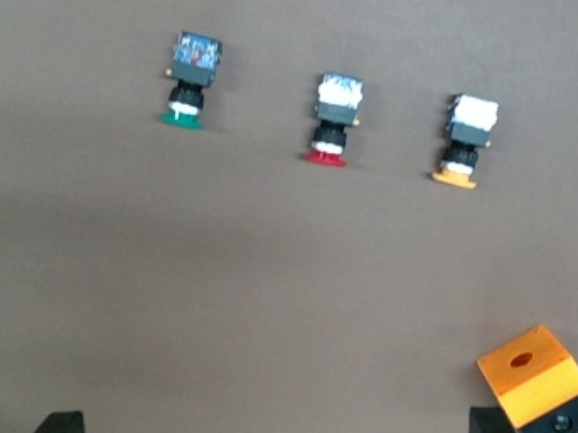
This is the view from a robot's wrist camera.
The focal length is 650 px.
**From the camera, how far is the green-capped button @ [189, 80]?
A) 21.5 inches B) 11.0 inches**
A) 21.5 inches

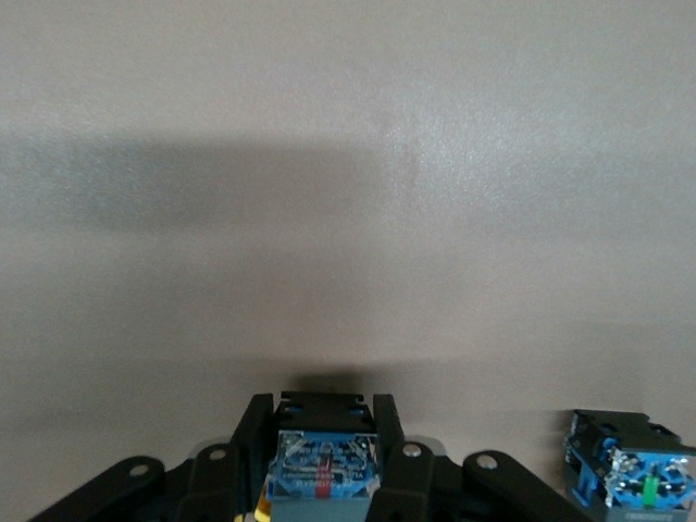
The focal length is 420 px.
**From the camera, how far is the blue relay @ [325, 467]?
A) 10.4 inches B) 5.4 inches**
B) 5.4 inches

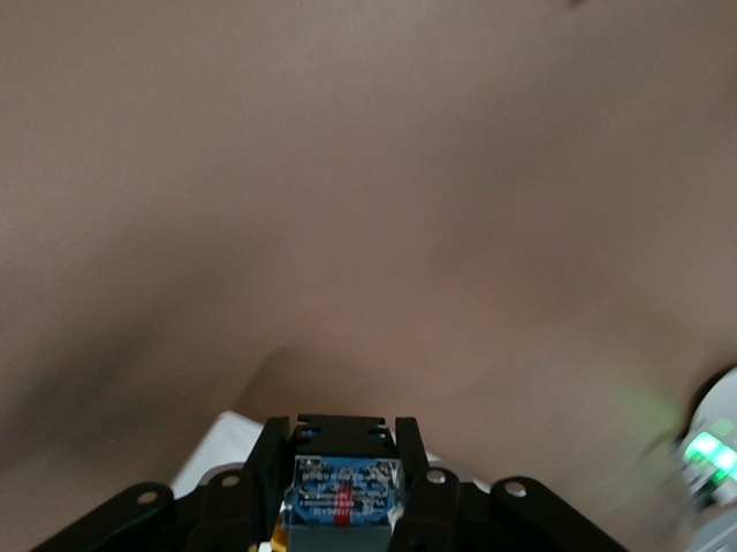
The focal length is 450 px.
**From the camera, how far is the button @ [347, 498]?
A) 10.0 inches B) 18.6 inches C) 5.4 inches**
C) 5.4 inches

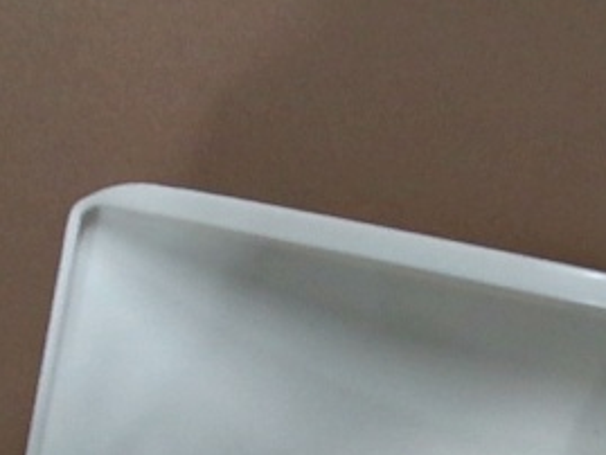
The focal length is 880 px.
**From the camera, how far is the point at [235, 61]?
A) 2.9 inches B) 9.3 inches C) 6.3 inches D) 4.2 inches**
B) 9.3 inches

